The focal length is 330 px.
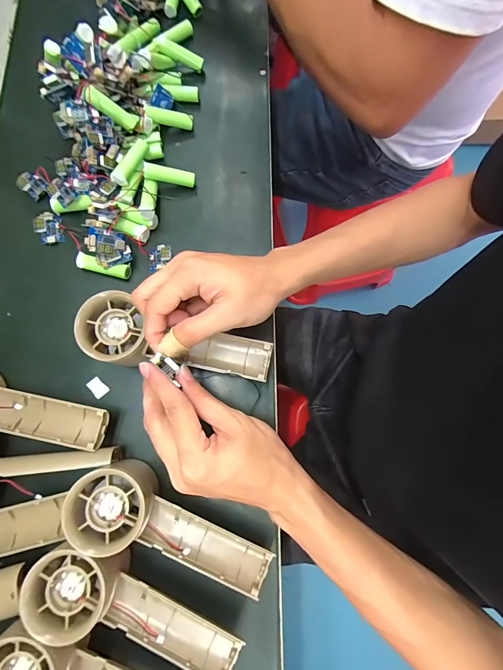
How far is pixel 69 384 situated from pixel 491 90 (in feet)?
2.034

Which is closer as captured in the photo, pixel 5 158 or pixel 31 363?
pixel 31 363

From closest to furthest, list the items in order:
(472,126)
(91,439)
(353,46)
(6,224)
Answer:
(91,439)
(353,46)
(6,224)
(472,126)

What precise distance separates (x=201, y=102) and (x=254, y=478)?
0.397 meters

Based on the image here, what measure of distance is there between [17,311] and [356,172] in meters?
0.546

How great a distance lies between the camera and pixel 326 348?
1.659ft

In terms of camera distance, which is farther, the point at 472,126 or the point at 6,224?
the point at 472,126

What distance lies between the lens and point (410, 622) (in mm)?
230

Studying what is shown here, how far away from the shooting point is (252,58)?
1.275 feet

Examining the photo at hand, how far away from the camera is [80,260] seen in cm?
31.3

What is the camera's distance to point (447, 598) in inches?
9.79

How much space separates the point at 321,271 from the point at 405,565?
0.242 meters

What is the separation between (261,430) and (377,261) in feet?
0.649

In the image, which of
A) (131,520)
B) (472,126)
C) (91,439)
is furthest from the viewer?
(472,126)

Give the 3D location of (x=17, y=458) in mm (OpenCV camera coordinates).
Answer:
(-186, 99, 261)

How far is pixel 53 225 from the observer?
0.331 metres

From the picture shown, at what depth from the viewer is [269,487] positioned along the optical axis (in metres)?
0.229

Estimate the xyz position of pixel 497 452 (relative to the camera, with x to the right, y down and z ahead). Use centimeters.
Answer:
(18.9, 9.1, 25.3)

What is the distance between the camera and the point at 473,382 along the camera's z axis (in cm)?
28.9

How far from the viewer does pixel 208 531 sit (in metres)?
0.260

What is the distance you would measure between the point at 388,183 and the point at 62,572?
0.679 meters

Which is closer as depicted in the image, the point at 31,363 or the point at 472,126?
the point at 31,363

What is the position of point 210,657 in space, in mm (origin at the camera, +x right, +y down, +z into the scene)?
(-30, 240, 243)
